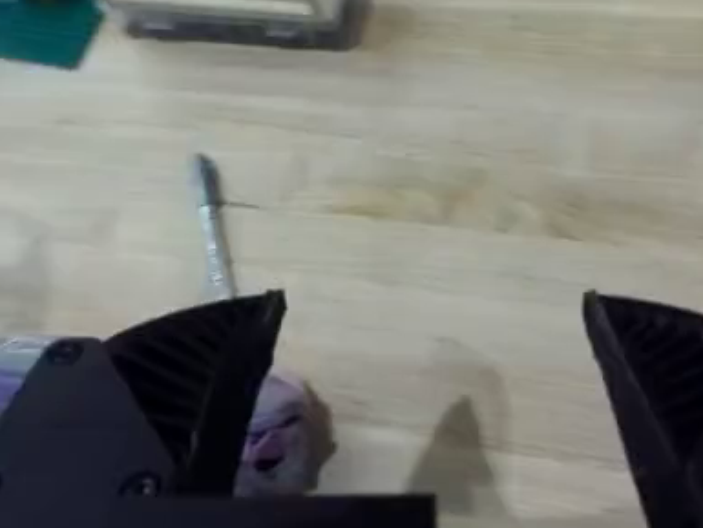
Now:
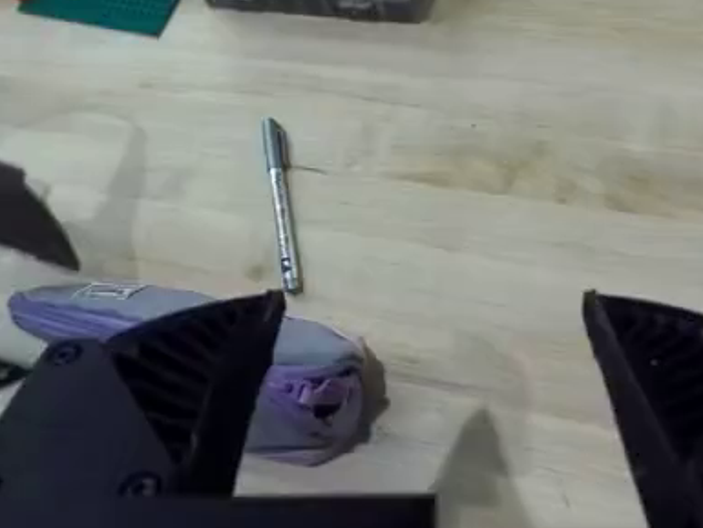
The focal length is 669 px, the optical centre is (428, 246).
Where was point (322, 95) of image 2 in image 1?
[252, 128]
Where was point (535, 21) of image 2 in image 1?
[467, 46]
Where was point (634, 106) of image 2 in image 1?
[569, 131]
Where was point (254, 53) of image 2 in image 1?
[179, 85]
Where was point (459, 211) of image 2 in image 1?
[398, 243]
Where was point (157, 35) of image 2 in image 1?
[73, 67]
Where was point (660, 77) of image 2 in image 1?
[592, 101]
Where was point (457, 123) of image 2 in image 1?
[393, 153]
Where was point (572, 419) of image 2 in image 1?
[524, 454]
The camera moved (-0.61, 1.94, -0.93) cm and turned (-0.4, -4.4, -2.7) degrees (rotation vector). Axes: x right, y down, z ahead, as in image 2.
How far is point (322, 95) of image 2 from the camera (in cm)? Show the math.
Same point in image 1: (252, 128)
Lens distortion: small
Without the rotation = (252, 128) rotated by (0.4, 4.4, 2.7) degrees = (311, 118)
Shift in y = 118 - 95 = 23 px
Pixels from centre = 118 - 246 = -128 px
Depth = (focal length × move down - pixels from centre × move ahead) / shift = (669 × 1.94 - (-128) × (-0.93)) / 23 = (1297.86 - 119.04) / 23 = 1178.82 / 23 = 51.3 cm
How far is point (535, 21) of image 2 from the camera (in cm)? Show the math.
Same point in image 1: (467, 46)
Lens distortion: small
Without the rotation = (467, 46) rotated by (0.4, 4.4, 2.7) degrees = (529, 43)
Shift in y = 43 - 21 = 22 px
Pixels from centre = 43 - 246 = -203 px
Depth = (focal length × move down - pixels from centre × move ahead) / shift = (669 × 1.94 - (-203) × (-0.93)) / 22 = (1297.86 - 188.79) / 22 = 1109.07 / 22 = 50.4 cm
